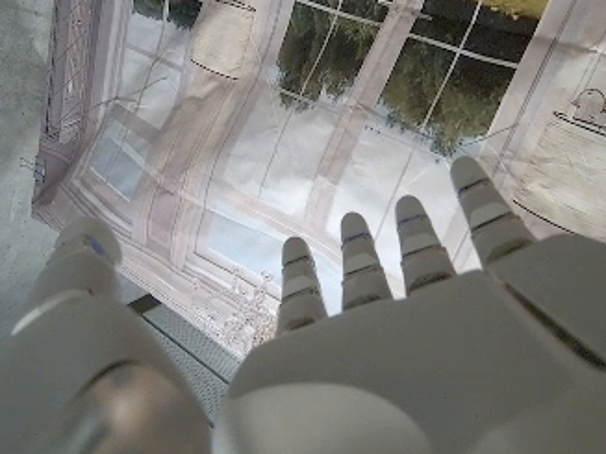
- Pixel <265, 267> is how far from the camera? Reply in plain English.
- Depth: 26.9 inches.
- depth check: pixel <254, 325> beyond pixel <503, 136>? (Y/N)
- Y
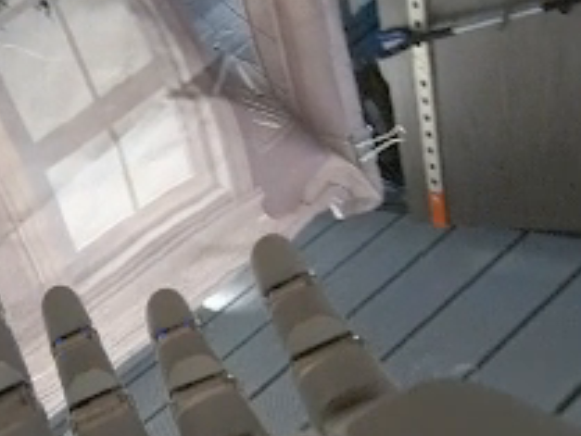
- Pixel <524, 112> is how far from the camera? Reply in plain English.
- Depth: 77.3 inches.
